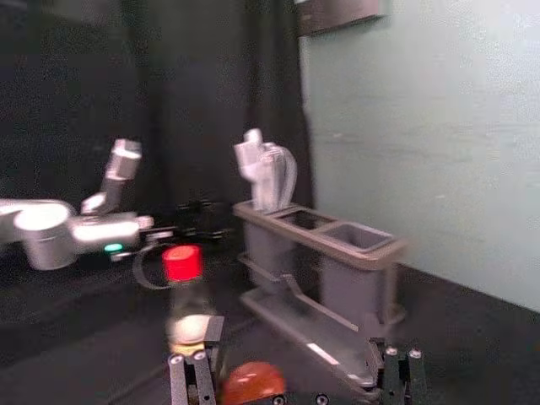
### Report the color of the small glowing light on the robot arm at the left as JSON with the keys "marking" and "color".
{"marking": "glowing light", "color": "green"}

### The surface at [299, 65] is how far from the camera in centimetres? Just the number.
105.4

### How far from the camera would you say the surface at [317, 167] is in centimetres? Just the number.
116.9

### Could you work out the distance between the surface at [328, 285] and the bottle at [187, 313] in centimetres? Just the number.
15.0

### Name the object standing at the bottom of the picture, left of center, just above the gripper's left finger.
A bottle with a red cap

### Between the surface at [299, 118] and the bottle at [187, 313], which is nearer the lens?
bottle at [187, 313]

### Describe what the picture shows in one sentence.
A gripper reaches over a dark surface holding a red-capped bottle, a rounded reddish object and a gray holder with white items in it, with a white robot arm at the left and a dark curtain and pale wall behind.

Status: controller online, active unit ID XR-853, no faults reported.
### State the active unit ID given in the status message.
The active unit ID is XR-853.

